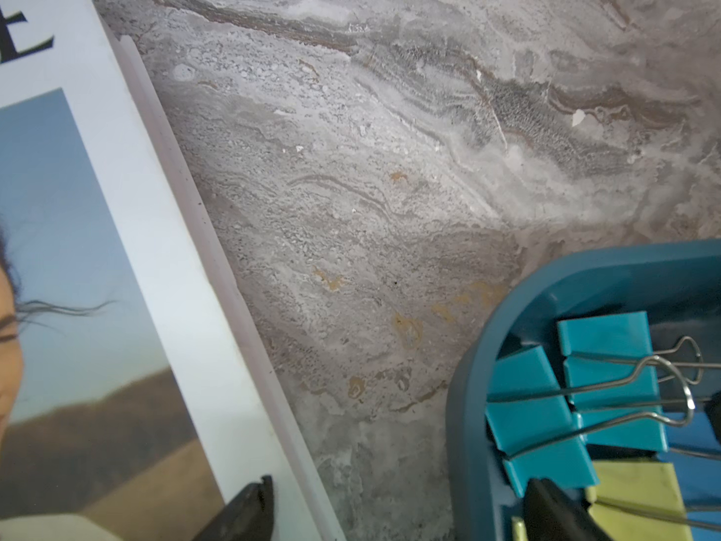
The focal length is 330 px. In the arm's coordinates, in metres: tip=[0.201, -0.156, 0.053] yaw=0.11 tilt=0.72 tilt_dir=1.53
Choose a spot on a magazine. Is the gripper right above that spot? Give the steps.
Magazine: pixel (112, 413)
Where the gripper would land: (388, 453)
Error right in the image: about -0.081 m
Error up in the image: about 0.019 m
Image right, in the arm's axes = (cos(yaw), sin(yaw)) = (cos(0.11), sin(0.11)) = (0.994, 0.110)
Image up, in the arm's axes = (-sin(yaw), cos(yaw)) = (-0.110, 0.994)
Move = error right * image right + error up * image up = -0.081 * (0.994, 0.110) + 0.019 * (-0.110, 0.994) = (-0.083, 0.010) m
Target = tip + move = (0.201, -0.156) + (-0.083, 0.010) = (0.118, -0.146) m
Distance to move = sqrt((-0.083)^2 + 0.010^2) = 0.084 m
Lined up (within 0.02 m)? 0.084 >= 0.02, so no
